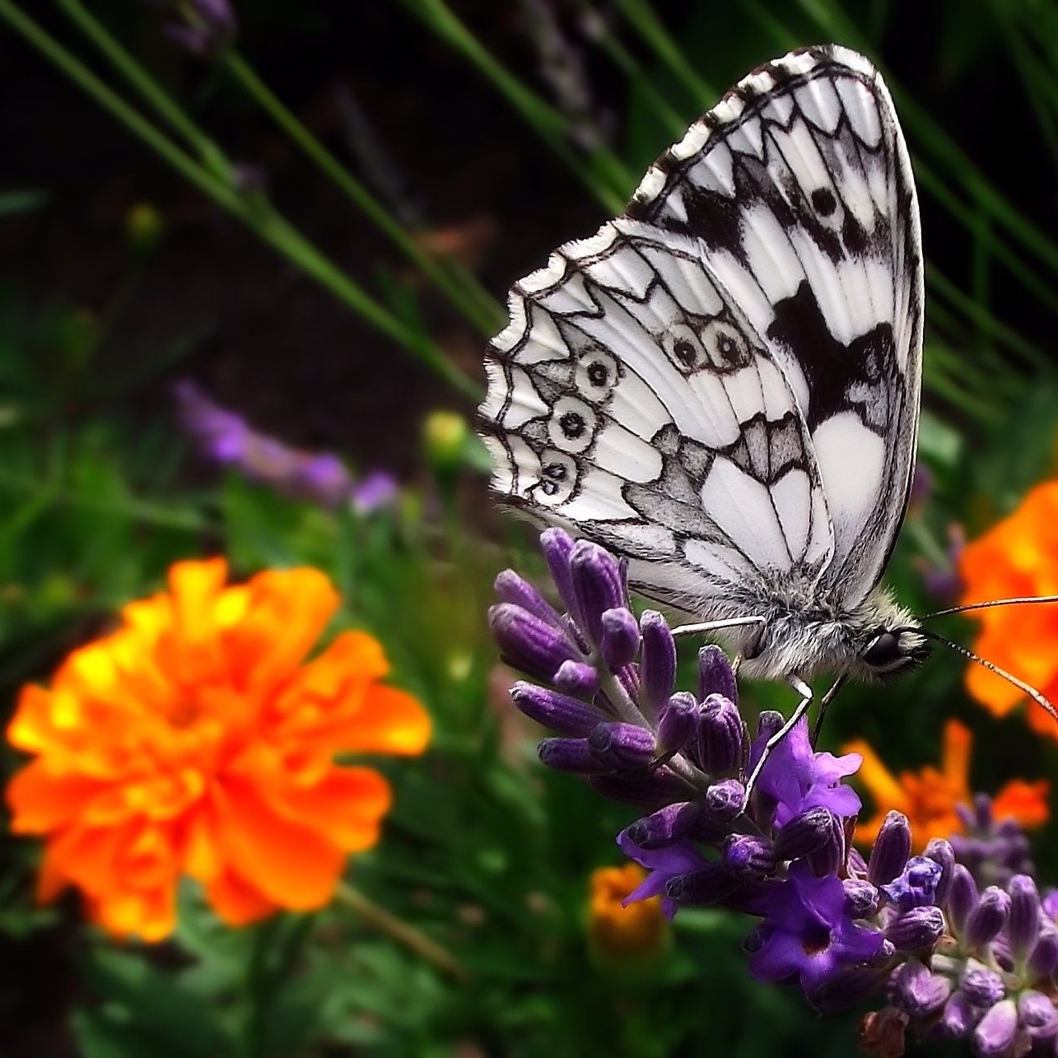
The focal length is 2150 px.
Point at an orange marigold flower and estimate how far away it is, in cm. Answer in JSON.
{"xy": [208, 751], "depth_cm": 22.4}
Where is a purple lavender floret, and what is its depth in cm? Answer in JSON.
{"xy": [277, 457], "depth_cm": 30.9}
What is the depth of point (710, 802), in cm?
15.6
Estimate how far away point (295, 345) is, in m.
0.402
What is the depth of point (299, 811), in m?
0.222
